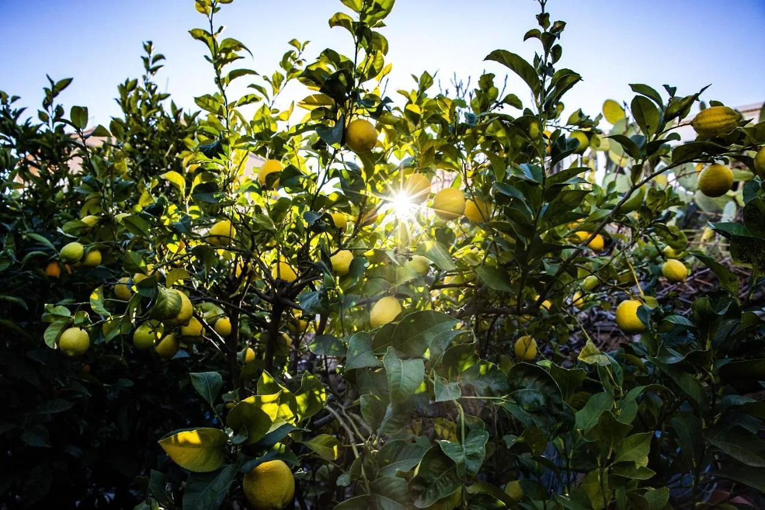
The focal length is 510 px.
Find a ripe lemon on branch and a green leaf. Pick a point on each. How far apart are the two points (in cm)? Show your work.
Ripe lemon on branch: at (269, 485), depth: about 65.0 cm
Green leaf: at (196, 449), depth: about 61.8 cm
Offset across the image: about 10.1 cm
Depth offset = 65.0 - 61.8 = 3.2 cm
Straight-line distance = sqrt(offset across the image^2 + depth offset^2) = sqrt(10.1^2 + 3.2^2) = 10.6 cm
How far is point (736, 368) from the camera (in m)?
0.771
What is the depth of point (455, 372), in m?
0.703
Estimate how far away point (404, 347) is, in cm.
68.4
